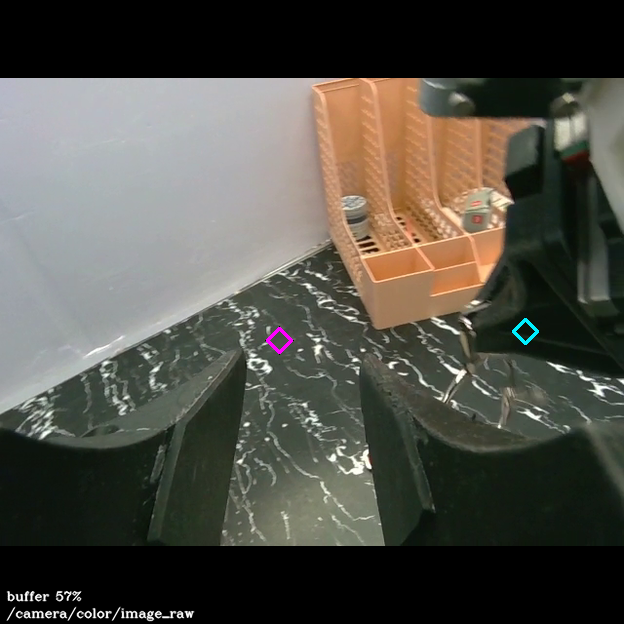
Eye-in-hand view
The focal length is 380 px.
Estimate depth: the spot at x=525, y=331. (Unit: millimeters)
172 mm
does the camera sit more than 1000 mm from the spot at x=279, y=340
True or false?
False
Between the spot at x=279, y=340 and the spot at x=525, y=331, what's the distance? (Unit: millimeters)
431 mm
